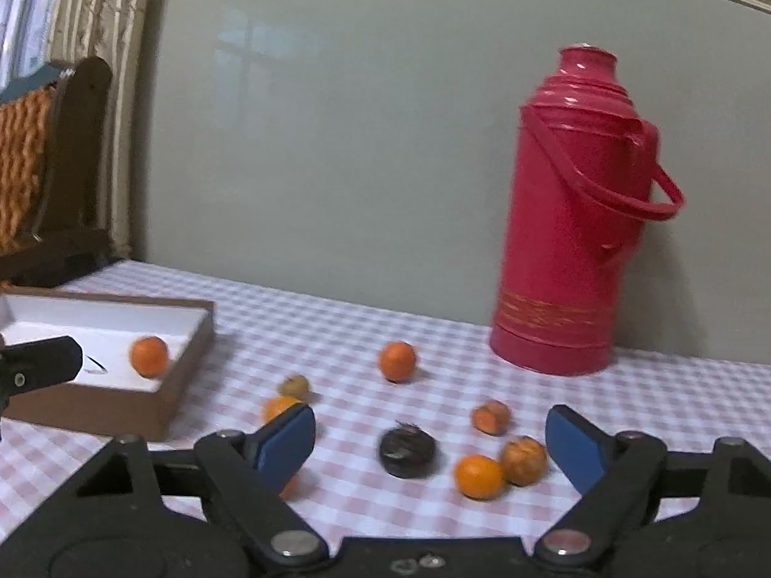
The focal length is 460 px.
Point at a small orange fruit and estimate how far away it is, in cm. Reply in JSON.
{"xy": [480, 478], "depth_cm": 28.1}
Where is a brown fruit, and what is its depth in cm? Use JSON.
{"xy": [524, 455], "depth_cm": 29.9}
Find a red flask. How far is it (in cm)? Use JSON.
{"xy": [569, 327], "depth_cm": 47.7}
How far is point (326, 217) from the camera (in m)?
0.667
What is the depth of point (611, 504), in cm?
6.6
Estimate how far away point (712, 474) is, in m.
0.071
